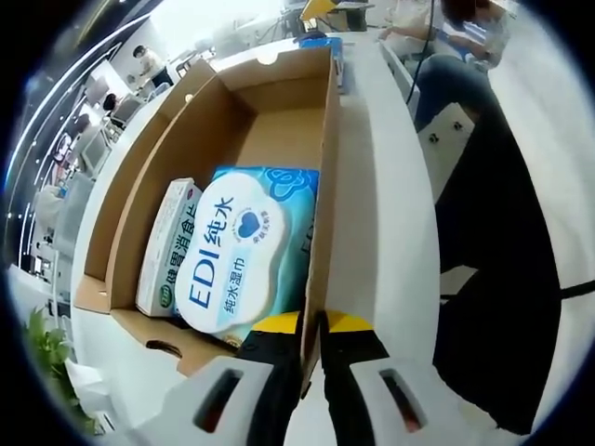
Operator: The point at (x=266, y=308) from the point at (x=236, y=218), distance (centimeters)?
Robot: 5.7
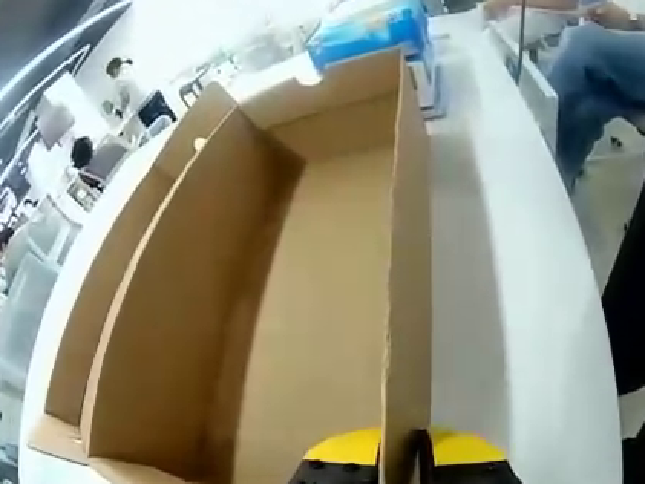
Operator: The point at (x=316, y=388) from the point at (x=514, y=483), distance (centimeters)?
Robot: 13.4
